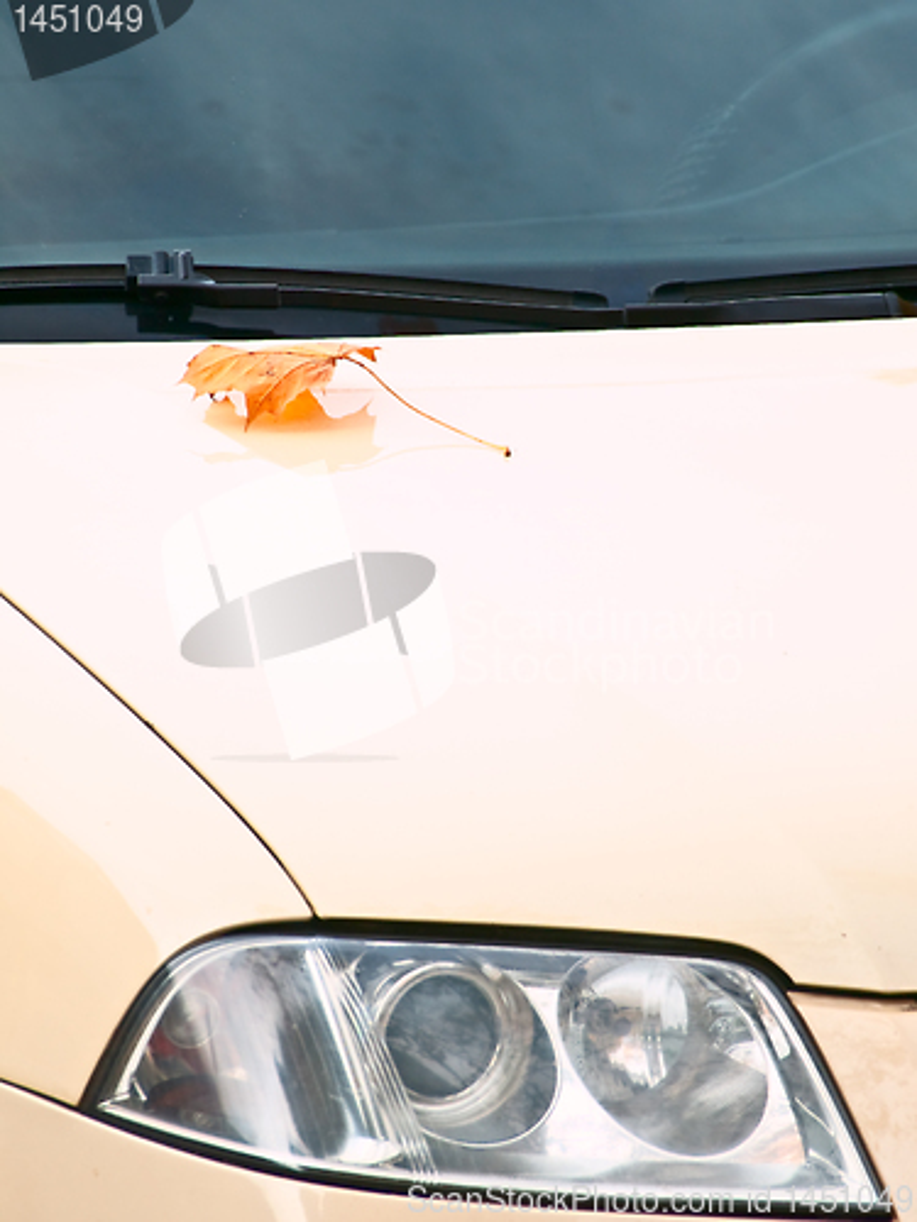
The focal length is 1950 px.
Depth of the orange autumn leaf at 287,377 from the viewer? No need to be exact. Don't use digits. Five feet.
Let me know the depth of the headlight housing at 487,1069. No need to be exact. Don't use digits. Four feet.
